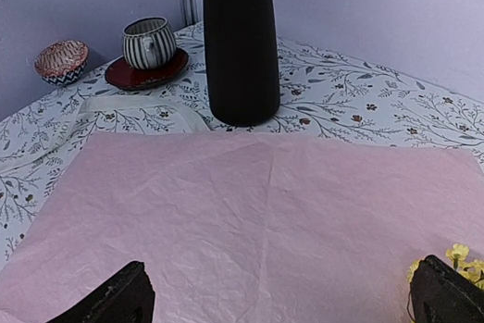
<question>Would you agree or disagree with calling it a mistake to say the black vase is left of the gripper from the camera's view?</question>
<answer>disagree</answer>
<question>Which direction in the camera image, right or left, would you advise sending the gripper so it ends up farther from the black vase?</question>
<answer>right</answer>
